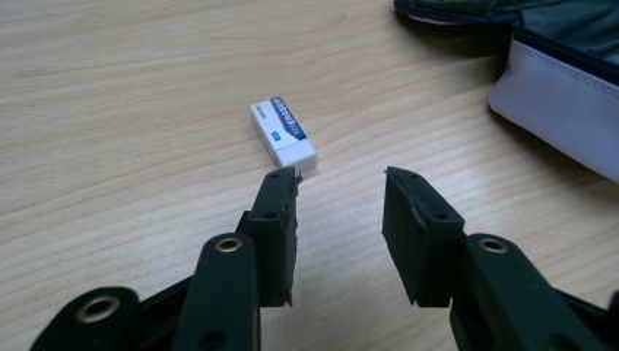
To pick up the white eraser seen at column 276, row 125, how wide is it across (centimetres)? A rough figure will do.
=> I'd put it at 2 cm.
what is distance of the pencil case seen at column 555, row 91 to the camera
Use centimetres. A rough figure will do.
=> About 14 cm.
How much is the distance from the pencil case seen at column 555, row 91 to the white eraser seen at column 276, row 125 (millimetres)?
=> Estimated: 125 mm.
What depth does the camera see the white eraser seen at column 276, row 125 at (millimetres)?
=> It's roughly 154 mm from the lens.
